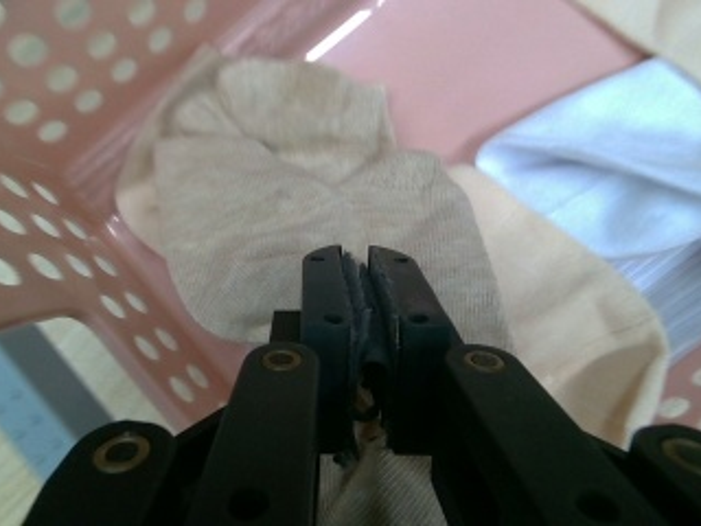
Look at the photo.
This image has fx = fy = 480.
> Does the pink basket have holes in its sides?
Yes, the sides of the pink basket have many holes.
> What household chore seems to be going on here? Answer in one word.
Laundry
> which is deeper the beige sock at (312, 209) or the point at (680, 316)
The point at (680, 316).
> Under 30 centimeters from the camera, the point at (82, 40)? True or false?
True.
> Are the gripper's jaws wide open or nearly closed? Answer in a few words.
Nearly closed
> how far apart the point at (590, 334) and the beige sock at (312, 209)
9.1 centimeters.
